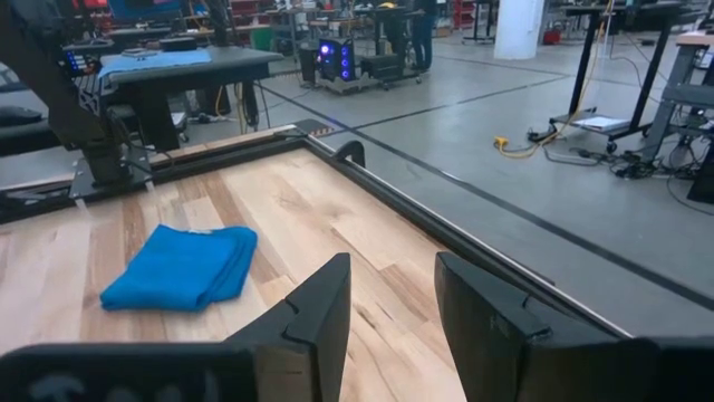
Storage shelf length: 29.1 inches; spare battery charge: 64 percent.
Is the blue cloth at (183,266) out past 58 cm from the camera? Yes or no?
No.
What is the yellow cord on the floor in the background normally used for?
It is normally used to carry electrical power to equipment.
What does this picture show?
A robot gripper is held over a wooden tabletop with a piece of blue fabric on it, in a large workshop with desks and equipment in the background.
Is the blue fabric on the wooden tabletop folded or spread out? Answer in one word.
Folded
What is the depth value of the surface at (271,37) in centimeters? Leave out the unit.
567
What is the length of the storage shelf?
29.1 inches
